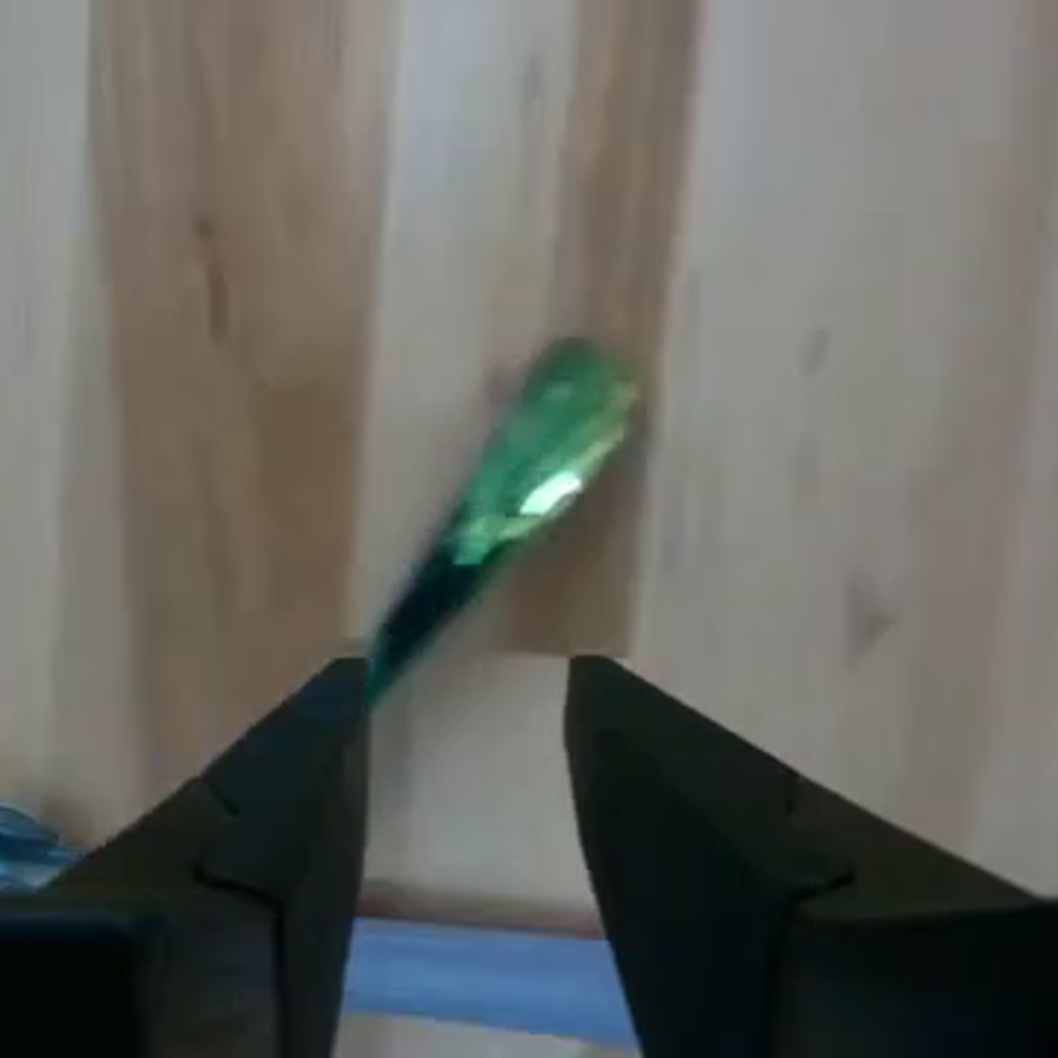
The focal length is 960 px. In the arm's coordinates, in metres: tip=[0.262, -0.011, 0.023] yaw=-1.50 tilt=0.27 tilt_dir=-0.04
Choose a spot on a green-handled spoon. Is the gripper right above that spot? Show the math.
Green-handled spoon: pixel (506, 524)
Spot straight below the gripper: (455, 646)
Error right in the picture ≈ 0.006 m
Error up in the picture ≈ 0.019 m
Picture right, in the arm's axes = (cos(yaw), sin(yaw)) = (cos(-1.50), sin(-1.50)) = (0.071, -0.997)
Picture up, in the arm's axes = (-sin(yaw), cos(yaw)) = (0.997, 0.071)
Move = error right * picture right + error up * picture up = 0.006 * (0.071, -0.997) + 0.019 * (0.997, 0.071) = (0.019, -0.005) m
Goal = tip + move = (0.262, -0.011) + (0.019, -0.005) = (0.281, -0.016) m
Distance to move = sqrt(0.019^2 + (-0.005)^2) = 0.01965 m
Lined up (within 0.02 m)? 0.01965 < 0.02, so yes
